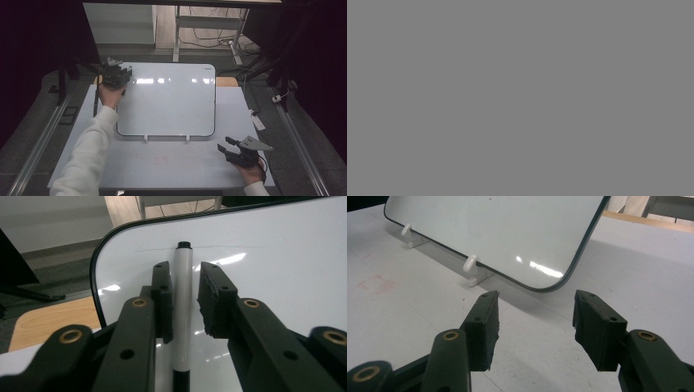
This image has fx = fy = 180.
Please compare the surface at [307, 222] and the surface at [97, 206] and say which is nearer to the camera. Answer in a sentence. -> Comparing how far the surface at [307, 222] and the surface at [97, 206] are from the camera, the nearer is the surface at [307, 222].
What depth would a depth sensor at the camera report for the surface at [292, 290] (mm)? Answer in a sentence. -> The estimated depth of the surface at [292, 290] from the camera is 145 mm.
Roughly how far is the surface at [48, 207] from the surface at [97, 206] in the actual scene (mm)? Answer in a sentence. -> The surface at [48, 207] and the surface at [97, 206] are 314 mm apart.
